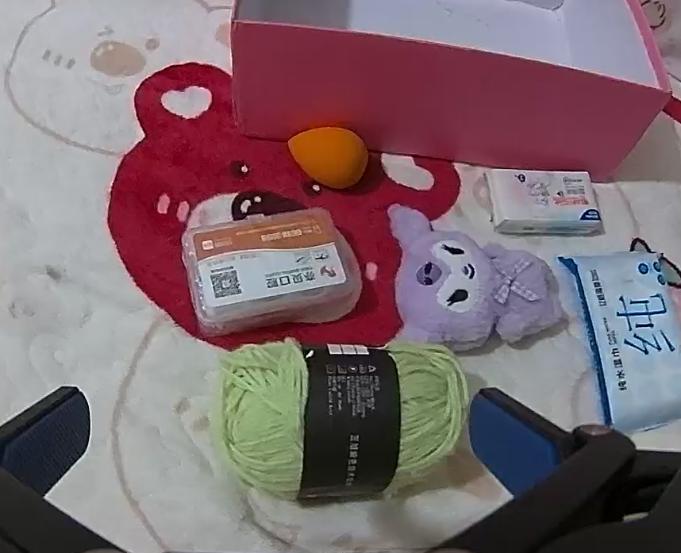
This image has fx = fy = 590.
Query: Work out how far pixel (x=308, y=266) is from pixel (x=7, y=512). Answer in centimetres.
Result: 26.9 cm
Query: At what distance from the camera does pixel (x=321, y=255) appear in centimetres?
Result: 33.6 cm
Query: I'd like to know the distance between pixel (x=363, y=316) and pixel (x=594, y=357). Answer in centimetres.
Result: 14.8 cm
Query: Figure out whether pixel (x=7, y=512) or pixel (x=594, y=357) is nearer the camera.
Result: pixel (x=7, y=512)
